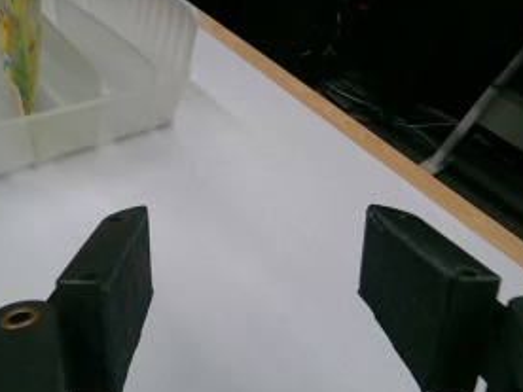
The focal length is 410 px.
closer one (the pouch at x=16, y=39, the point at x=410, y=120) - The pouch at x=16, y=39
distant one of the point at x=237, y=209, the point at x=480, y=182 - The point at x=480, y=182
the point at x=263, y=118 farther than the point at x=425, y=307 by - 33.0 centimeters
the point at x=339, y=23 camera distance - 188.2 centimeters
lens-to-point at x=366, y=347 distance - 26.8 centimeters
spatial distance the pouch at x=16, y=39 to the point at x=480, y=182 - 186.7 centimeters
